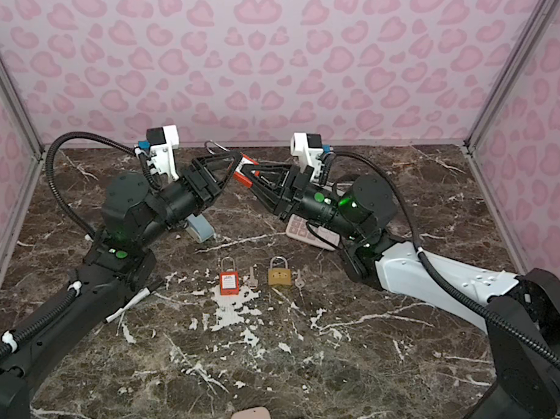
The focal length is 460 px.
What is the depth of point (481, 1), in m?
0.967
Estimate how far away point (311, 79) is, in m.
1.115
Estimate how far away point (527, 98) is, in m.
1.062
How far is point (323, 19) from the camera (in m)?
0.993
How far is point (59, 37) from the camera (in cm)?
102.2
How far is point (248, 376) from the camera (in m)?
0.850
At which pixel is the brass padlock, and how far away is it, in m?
(283, 276), 0.967 m
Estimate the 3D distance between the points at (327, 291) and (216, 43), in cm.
60.0
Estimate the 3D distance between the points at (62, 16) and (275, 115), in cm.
55.4
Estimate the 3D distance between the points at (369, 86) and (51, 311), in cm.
91.0
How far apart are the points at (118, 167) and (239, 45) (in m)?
0.436
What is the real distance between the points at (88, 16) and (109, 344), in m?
0.683
